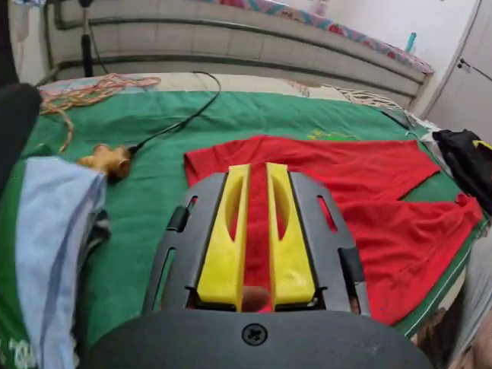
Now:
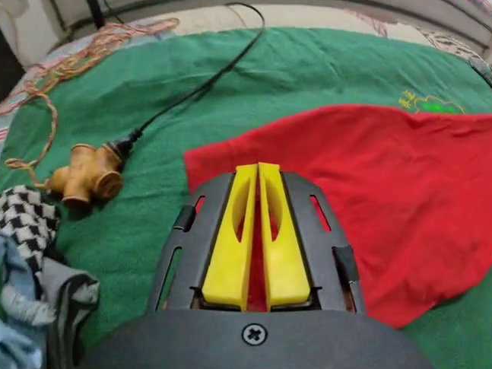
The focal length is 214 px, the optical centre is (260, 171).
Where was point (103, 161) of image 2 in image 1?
[120, 154]
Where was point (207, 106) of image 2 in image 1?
[184, 135]
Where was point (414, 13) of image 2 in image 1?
[343, 76]
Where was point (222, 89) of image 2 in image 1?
[193, 127]
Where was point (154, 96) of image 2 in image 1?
[148, 126]
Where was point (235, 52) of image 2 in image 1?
[201, 105]
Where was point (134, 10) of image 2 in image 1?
[116, 63]
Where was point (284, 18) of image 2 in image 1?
[234, 85]
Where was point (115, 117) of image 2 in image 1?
[120, 136]
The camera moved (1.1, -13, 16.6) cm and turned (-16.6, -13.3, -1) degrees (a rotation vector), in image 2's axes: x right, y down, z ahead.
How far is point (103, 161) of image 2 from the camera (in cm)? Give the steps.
Same point in image 1: (120, 154)
Lens distortion: too large to triangulate
Depth by eye: about 21.3 cm
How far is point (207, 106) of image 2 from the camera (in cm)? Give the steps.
Same point in image 1: (184, 135)
Lens distortion: small
With the camera's turn undone = (184, 135) rotated by (16.6, 13.3, 1) degrees = (234, 69)
Parallax in y = 69 - 106 = -37 px
Pixels from centre = 69 - 171 = -102 px
Depth = (focal length * move down - pixels from centre * move ahead) / parallax = (214 * (-13) - (-102) * 16.6) / (-37) = (-2782 - (-1693.2)) / (-37) = -1088.8 / (-37) = 29.4 cm
